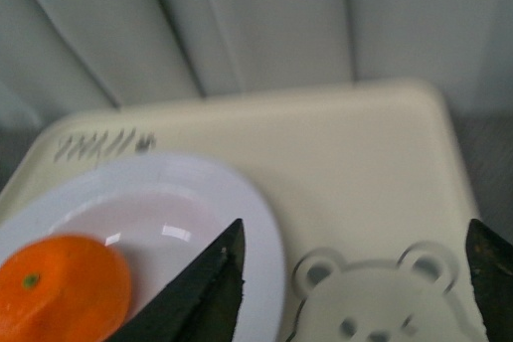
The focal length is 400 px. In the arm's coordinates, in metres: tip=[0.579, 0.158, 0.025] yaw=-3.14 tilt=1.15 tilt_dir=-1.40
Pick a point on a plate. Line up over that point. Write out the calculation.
Plate: pixel (159, 206)
Going straight down, the gripper lands at: (424, 333)
Offset right in the image ≈ -0.177 m
Offset up in the image ≈ 0.086 m
Image right, in the arm's axes = (cos(yaw), sin(yaw)) = (cos(-3.14), sin(-3.14)) = (-1.000, -0.002)
Image up, in the arm's axes = (-sin(yaw), cos(yaw)) = (0.002, -1.000)
Move = offset right × image right + offset up × image up = -0.177 × (-1.000, -0.002) + 0.086 × (0.002, -1.000) = (0.177, -0.086) m
Goal = tip + move = (0.579, 0.158) + (0.177, -0.086) = (0.756, 0.072) m
Distance to move = √(0.177² + (-0.086)²) = 0.197 m
Lined up before the move (within 0.02 m)? 0.197 ≥ 0.02, so no
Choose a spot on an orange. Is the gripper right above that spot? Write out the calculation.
Orange: pixel (64, 285)
Going straight down, the gripper lands at: (424, 333)
Offset right in the image ≈ -0.188 m
Offset up in the image ≈ 0.017 m
Image right, in the arm's axes = (cos(yaw), sin(yaw)) = (cos(-3.14), sin(-3.14)) = (-1.000, -0.002)
Image up, in the arm's axes = (-sin(yaw), cos(yaw)) = (0.002, -1.000)
Move = offset right × image right + offset up × image up = -0.188 × (-1.000, -0.002) + 0.017 × (0.002, -1.000) = (0.188, -0.017) m
Goal = tip + move = (0.579, 0.158) + (0.188, -0.017) = (0.767, 0.141) m
Distance to move = √(0.188² + (-0.017)²) = 0.189 m
Lined up (within 0.02 m)? 0.189 ≥ 0.02, so no
